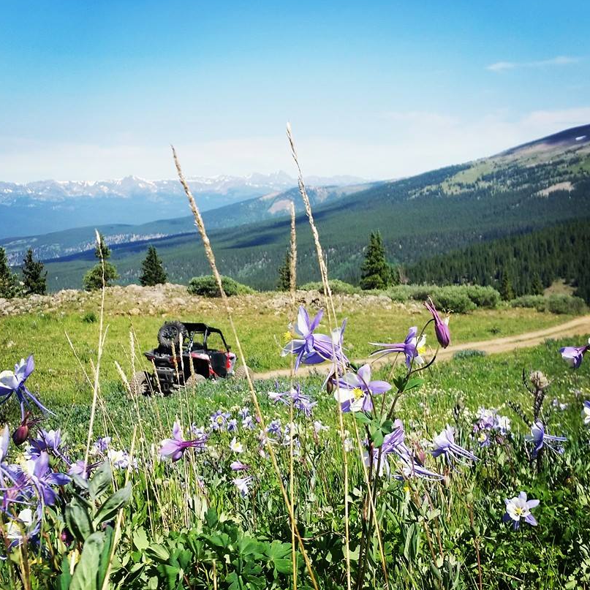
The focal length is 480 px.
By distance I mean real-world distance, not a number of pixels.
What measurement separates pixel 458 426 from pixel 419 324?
967 inches

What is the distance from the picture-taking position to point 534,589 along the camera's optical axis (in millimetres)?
1879

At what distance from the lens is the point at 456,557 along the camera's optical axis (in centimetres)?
195

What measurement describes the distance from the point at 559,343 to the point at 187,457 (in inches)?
849

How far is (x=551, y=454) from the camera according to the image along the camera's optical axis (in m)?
3.06

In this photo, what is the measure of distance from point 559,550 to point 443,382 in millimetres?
9176

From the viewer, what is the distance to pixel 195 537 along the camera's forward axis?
1653 mm

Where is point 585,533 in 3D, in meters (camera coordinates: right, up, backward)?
(1.37, -1.12, -2.23)

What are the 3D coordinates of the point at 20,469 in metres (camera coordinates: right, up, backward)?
(-0.82, -0.52, -1.42)

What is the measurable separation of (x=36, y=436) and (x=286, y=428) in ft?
6.92

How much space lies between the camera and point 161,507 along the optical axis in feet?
7.08

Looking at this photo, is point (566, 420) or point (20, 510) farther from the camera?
point (566, 420)

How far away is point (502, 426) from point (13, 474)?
2.96 metres

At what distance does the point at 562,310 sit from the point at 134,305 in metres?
31.2

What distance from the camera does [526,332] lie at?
91.8ft

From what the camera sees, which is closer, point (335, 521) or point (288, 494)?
point (335, 521)

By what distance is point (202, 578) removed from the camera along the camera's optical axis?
1665 millimetres

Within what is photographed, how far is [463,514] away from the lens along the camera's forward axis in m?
2.61

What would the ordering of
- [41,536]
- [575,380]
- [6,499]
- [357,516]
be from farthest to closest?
[575,380], [357,516], [41,536], [6,499]

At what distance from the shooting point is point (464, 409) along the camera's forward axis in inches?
174

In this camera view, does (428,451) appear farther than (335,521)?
Yes

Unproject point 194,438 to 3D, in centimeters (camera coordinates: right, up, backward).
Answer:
(-70, -100, -331)

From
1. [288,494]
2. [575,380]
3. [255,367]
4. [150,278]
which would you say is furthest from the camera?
[150,278]
